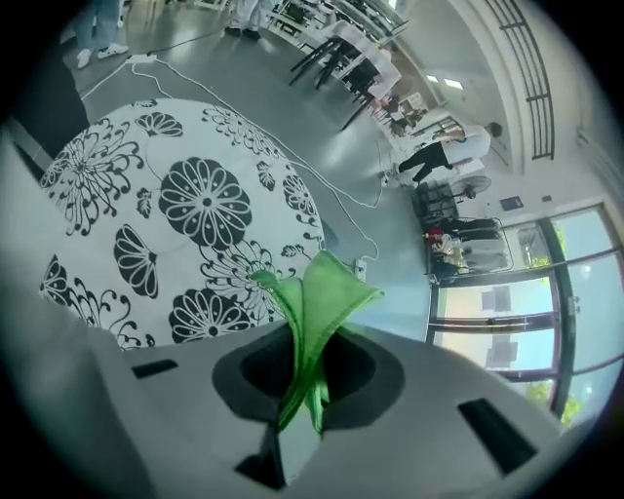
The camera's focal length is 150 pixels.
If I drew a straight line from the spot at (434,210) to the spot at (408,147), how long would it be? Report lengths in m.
3.350 meters.
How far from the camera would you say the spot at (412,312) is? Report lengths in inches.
60.9 inches.
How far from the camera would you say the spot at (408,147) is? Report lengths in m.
3.982 meters.
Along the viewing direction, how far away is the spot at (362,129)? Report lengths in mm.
1476 millimeters.
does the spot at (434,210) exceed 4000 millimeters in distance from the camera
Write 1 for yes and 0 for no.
0
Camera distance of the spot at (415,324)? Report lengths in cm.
160.2 centimeters.
